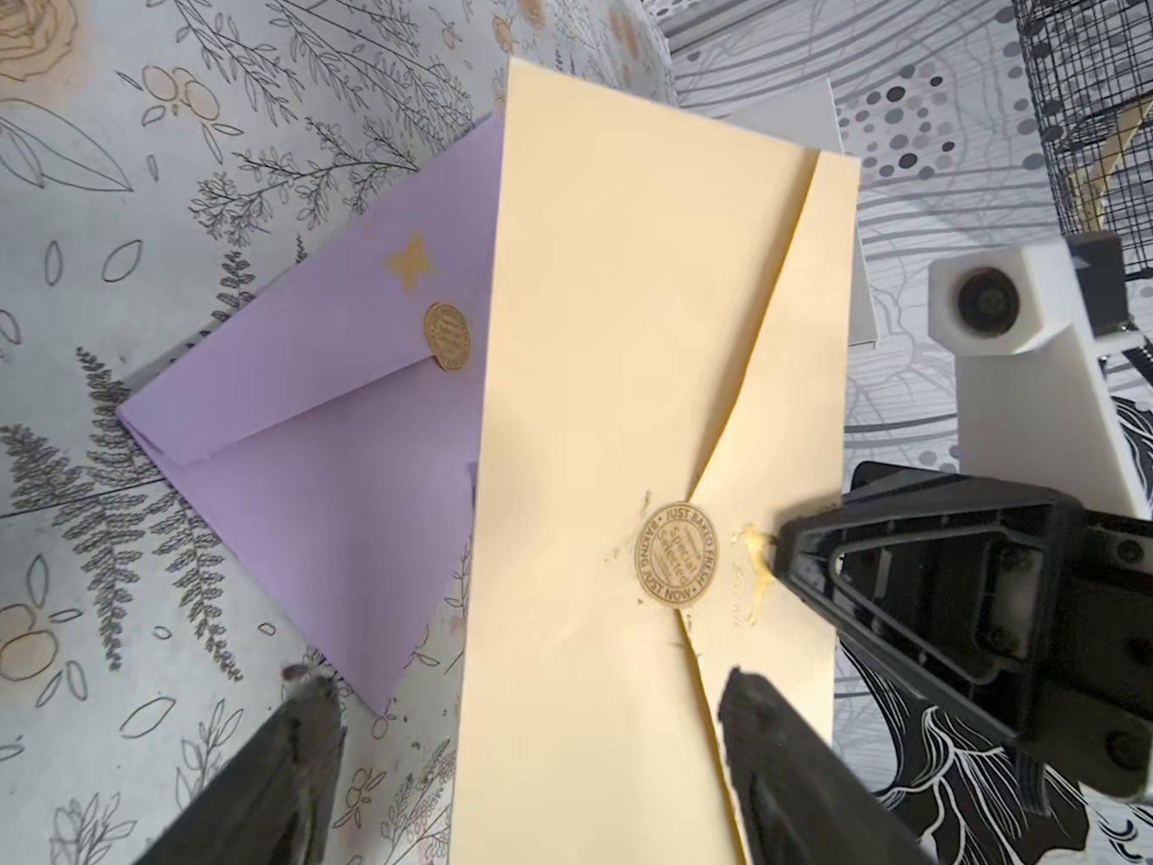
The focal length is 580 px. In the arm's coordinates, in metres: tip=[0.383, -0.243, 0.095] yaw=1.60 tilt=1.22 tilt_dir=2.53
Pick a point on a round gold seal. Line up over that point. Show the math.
Round gold seal: at (677, 552)
Spot straight below the gripper: (220, 680)
Gap right in the picture: about 0.064 m
Gap up in the picture: about 0.027 m
Picture right, in the arm's axes = (cos(yaw), sin(yaw)) = (cos(1.60), sin(1.60)) = (-0.029, 1.000)
Picture up, in the arm's axes = (-sin(yaw), cos(yaw)) = (-1.000, -0.029)
Move = gap right * picture right + gap up * picture up = 0.064 * (-0.029, 1.000) + 0.027 * (-1.000, -0.029) = (-0.029, 0.063) m
Goal = tip + move = (0.383, -0.243) + (-0.029, 0.063) = (0.354, -0.180) m
Distance to move = sqrt((-0.029)^2 + 0.063^2) = 0.069 m
Lined up before the move (within 0.02 m)? 0.069 >= 0.02, so no
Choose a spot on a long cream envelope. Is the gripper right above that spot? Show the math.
Long cream envelope: at (616, 354)
Spot straight below the gripper: (220, 680)
Gap right in the picture: about 0.038 m
Gap up in the picture: about 0.071 m
Picture right, in the arm's axes = (cos(yaw), sin(yaw)) = (cos(1.60), sin(1.60)) = (-0.029, 1.000)
Picture up, in the arm's axes = (-sin(yaw), cos(yaw)) = (-1.000, -0.029)
Move = gap right * picture right + gap up * picture up = 0.038 * (-0.029, 1.000) + 0.071 * (-1.000, -0.029) = (-0.072, 0.036) m
Goal = tip + move = (0.383, -0.243) + (-0.072, 0.036) = (0.311, -0.207) m
Distance to move = sqrt((-0.072)^2 + 0.036^2) = 0.080 m
Lined up (within 0.02 m)? 0.080 >= 0.02, so no
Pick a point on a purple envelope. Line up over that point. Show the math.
Purple envelope: at (331, 426)
Spot straight below the gripper: (220, 680)
Gap right in the picture: about 0.020 m
Gap up in the picture: about 0.062 m
Picture right, in the arm's axes = (cos(yaw), sin(yaw)) = (cos(1.60), sin(1.60)) = (-0.029, 1.000)
Picture up, in the arm's axes = (-sin(yaw), cos(yaw)) = (-1.000, -0.029)
Move = gap right * picture right + gap up * picture up = 0.020 * (-0.029, 1.000) + 0.062 * (-1.000, -0.029) = (-0.063, 0.018) m
Goal = tip + move = (0.383, -0.243) + (-0.063, 0.018) = (0.320, -0.225) m
Distance to move = sqrt((-0.063)^2 + 0.018^2) = 0.066 m
Lined up before the move (within 0.02 m)? 0.066 >= 0.02, so no
